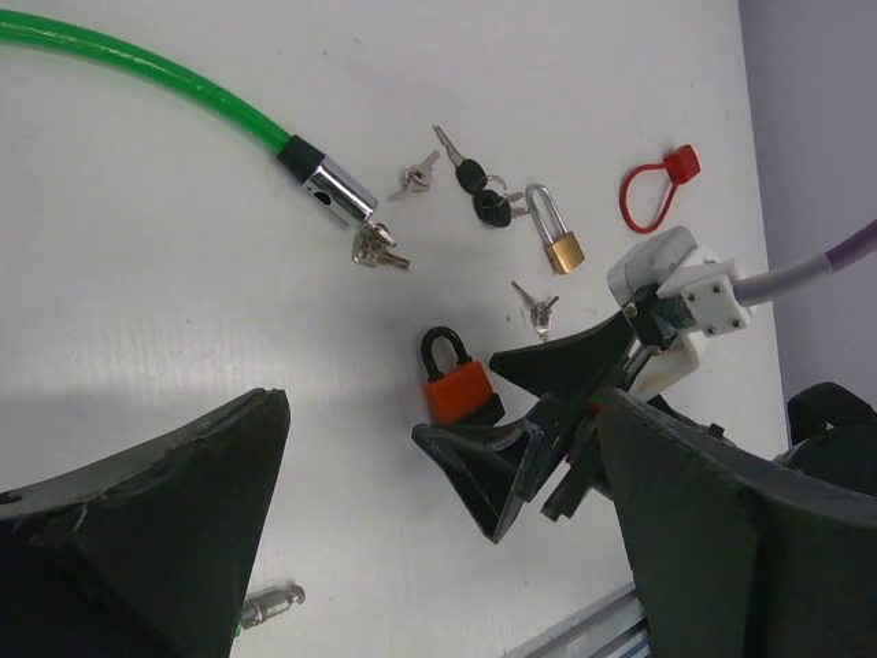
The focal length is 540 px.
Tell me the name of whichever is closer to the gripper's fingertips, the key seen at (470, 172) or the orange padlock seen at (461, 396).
The orange padlock
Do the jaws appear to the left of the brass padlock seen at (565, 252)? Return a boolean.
True
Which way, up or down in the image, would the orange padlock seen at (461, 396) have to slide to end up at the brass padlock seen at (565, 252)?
Up
